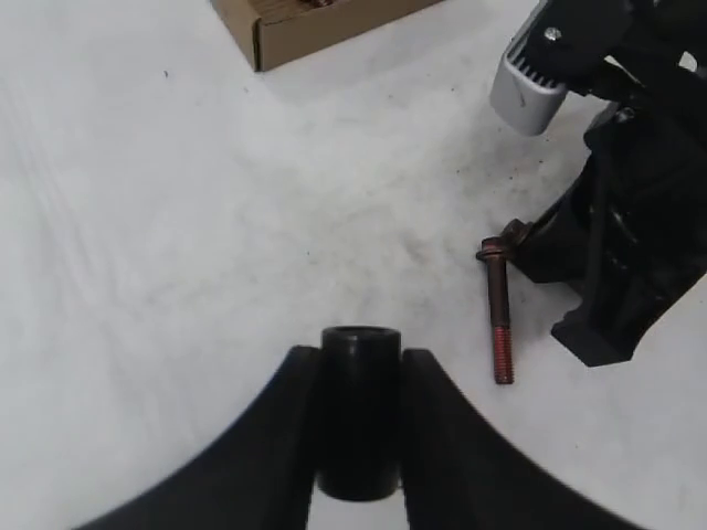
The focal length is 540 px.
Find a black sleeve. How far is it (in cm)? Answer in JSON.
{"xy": [359, 424], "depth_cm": 10.7}
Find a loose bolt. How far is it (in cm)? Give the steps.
Location: (497, 315)
Edge pixels: (491, 238), (498, 384)
Span in pixels = √((498 - 491)² + (384 - 238)²) = 146 px
Actual span ≈ 7.5 cm
Distance = focal length × actual span / span in pixels = 540 × 7.5 / 146 = 27.7 cm
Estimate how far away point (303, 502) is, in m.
0.095
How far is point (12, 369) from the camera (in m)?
0.241
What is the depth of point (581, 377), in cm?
28.0
